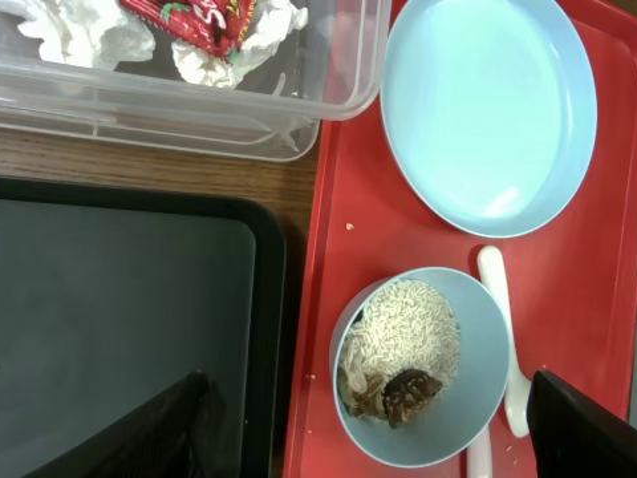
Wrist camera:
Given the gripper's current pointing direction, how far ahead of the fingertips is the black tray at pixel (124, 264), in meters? 0.127
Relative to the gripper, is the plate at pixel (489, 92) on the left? nope
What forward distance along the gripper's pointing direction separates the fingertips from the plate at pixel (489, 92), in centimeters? 26.1
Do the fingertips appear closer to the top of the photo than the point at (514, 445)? yep
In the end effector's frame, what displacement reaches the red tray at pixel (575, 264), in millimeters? 166 to the right; 104 down; 243 forward
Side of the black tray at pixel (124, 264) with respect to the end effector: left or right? left
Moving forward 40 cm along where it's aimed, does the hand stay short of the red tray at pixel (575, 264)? nope
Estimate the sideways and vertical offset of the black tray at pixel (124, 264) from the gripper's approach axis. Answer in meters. 0.134 to the left; 0.040 down
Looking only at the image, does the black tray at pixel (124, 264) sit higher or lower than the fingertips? higher
